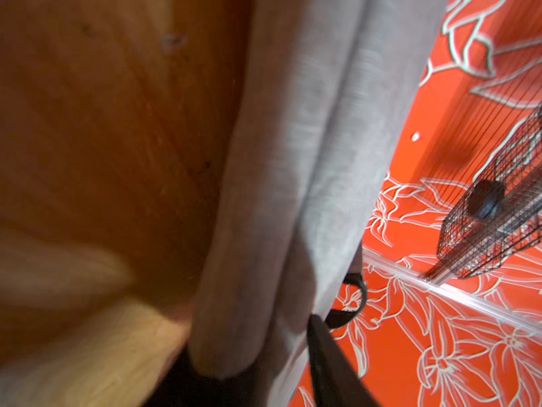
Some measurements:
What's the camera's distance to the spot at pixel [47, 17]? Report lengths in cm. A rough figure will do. About 4 centimetres
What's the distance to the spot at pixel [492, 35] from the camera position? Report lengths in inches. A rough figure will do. About 15 inches
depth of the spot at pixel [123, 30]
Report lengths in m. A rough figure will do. About 0.06 metres
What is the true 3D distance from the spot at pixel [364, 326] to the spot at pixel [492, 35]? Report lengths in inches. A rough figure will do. About 33 inches
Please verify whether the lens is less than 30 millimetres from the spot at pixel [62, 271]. No
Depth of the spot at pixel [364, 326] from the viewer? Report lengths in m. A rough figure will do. About 0.87 metres
